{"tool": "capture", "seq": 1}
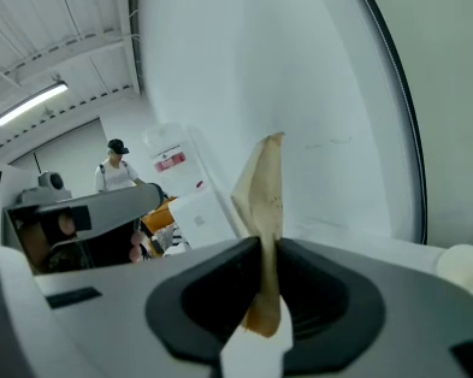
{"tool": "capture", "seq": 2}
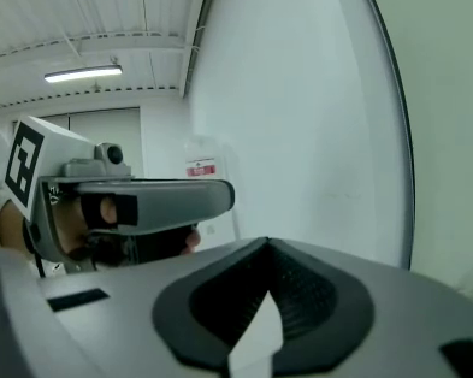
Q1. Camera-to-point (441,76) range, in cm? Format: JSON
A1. {"answer_cm": 18.2}

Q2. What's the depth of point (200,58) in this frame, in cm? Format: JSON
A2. {"answer_cm": 193.8}

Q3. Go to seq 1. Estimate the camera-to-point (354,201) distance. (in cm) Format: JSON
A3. {"answer_cm": 28.9}

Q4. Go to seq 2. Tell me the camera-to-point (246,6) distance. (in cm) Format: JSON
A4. {"answer_cm": 66.7}

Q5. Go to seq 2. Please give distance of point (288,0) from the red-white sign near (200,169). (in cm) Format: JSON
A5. {"answer_cm": 100.1}

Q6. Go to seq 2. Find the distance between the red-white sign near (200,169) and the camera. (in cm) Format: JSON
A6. {"answer_cm": 117.1}

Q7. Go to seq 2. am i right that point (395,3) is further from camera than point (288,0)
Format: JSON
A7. {"answer": false}

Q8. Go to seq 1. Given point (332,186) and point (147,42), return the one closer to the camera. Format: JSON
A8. {"answer": "point (332,186)"}

